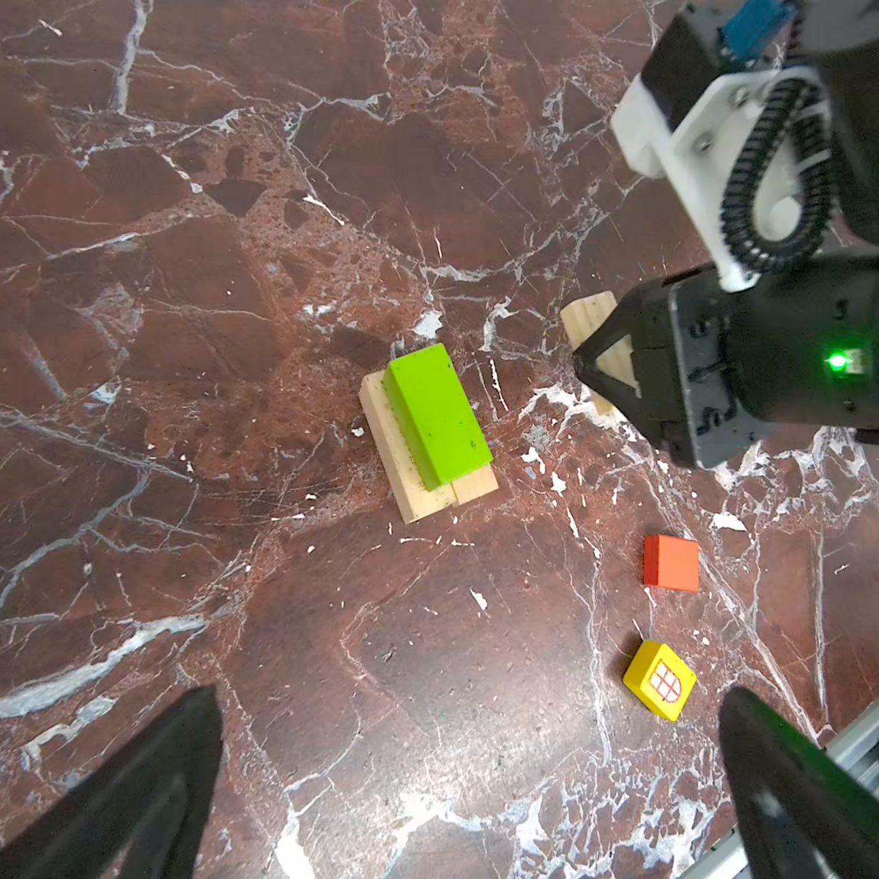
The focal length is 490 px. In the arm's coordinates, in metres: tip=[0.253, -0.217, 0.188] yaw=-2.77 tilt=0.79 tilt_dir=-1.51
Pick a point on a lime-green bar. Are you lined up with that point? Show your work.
Lime-green bar: pixel (436, 414)
Going straight down, the gripper lands at: (366, 637)
Offset right in the image ~ 0.022 m
Offset up in the image ~ 0.097 m
Image right, in the arm's axes = (cos(yaw), sin(yaw)) = (cos(-2.77), sin(-2.77)) = (-0.932, -0.363)
Image up, in the arm's axes = (-sin(yaw), cos(yaw)) = (0.363, -0.932)
Move = offset right * image right + offset up * image up = 0.022 * (-0.932, -0.363) + 0.097 * (0.363, -0.932) = (0.015, -0.098) m
Target = tip + move = (0.253, -0.217) + (0.015, -0.098) = (0.268, -0.315) m
Distance to move = sqrt(0.015**2 + (-0.098)**2) = 0.099 m
Lined up (within 0.02 m)? 0.099 >= 0.02, so no
